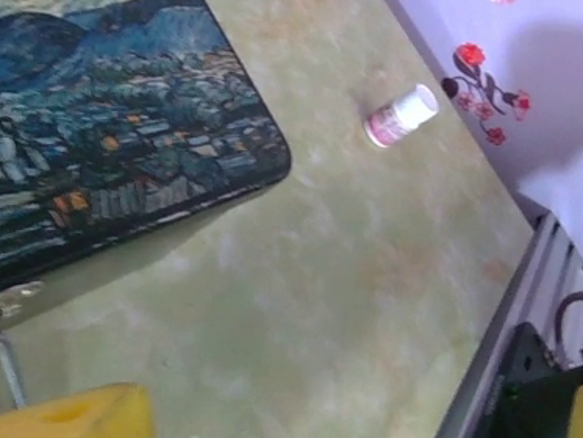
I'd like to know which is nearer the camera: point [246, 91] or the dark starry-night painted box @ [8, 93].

dark starry-night painted box @ [8, 93]

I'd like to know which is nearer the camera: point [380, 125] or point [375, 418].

point [375, 418]

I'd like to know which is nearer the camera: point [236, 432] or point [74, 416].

point [74, 416]

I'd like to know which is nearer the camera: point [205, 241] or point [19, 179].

point [19, 179]

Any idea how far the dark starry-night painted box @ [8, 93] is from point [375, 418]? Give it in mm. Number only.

249

